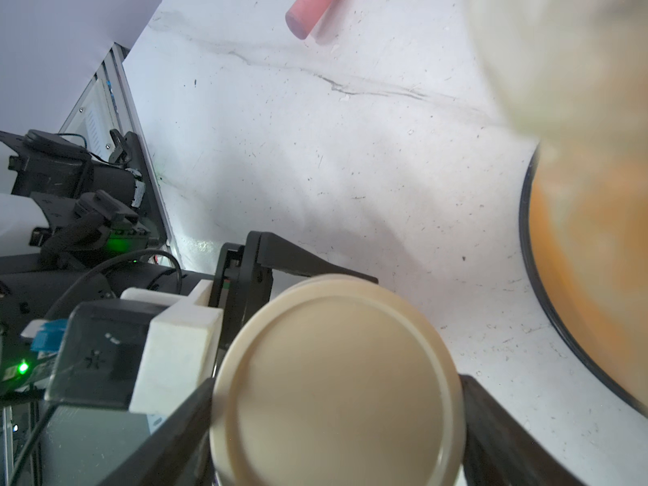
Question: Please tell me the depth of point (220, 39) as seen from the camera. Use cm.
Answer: 35.8

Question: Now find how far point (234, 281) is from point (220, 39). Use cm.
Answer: 34.0

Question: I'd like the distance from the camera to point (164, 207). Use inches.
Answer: 15.0

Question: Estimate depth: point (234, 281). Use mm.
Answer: 170

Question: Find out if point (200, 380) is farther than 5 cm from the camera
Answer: Yes.

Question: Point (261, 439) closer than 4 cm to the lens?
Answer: No.

